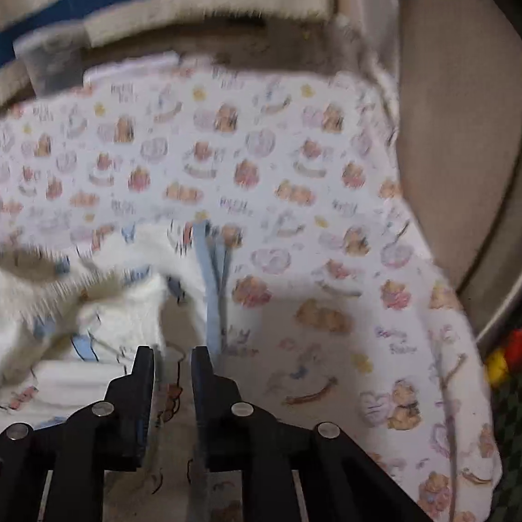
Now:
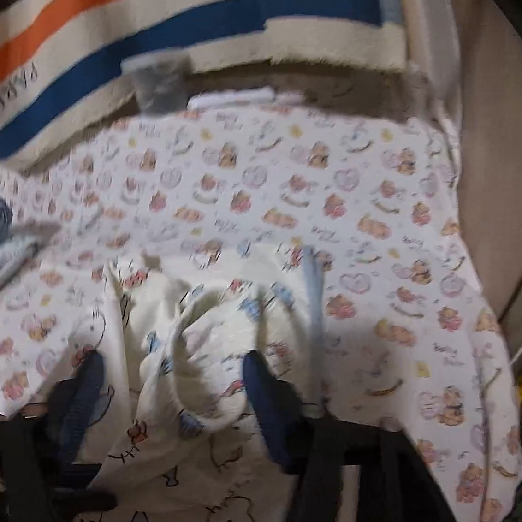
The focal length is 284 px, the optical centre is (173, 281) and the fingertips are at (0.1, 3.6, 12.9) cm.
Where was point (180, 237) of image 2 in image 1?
[72, 226]
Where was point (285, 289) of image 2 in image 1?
[174, 278]
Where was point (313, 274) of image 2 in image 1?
[210, 256]
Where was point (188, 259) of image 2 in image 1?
[70, 250]
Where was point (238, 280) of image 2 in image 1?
[117, 271]
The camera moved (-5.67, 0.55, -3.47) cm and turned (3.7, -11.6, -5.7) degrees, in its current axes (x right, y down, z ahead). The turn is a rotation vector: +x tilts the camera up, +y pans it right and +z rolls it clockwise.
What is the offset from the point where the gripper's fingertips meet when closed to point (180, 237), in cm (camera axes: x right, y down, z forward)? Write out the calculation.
Same point in image 1: (72, 226)
Lens distortion: too large to triangulate
Estimated depth ≈ 37.0 cm
Right of the camera = (x - centre x) · depth / focal length = (180 - 173) · 37.0 / 284 = 0.9 cm
Down from the camera = (y - centre y) · depth / focal length = (237 - 281) · 37.0 / 284 = -5.7 cm
Offset = (right, down, depth) - fingertips = (0.9, -5.7, 37.0) - (0.1, 3.6, 12.9) = (0.8, -9.3, 24.1) cm
Between the fingers? no
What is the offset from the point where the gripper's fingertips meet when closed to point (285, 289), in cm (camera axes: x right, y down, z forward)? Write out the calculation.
Same point in image 1: (174, 278)
Lens distortion: too large to triangulate
Estimated depth ≈ 23.3 cm
Right of the camera ≈ 9.8 cm
Down from the camera ≈ 0.7 cm
Offset = (right, down, depth) - fingertips = (9.8, 0.7, 23.3) - (0.1, 3.6, 12.9) = (9.7, -2.9, 10.4) cm
Between the fingers? no
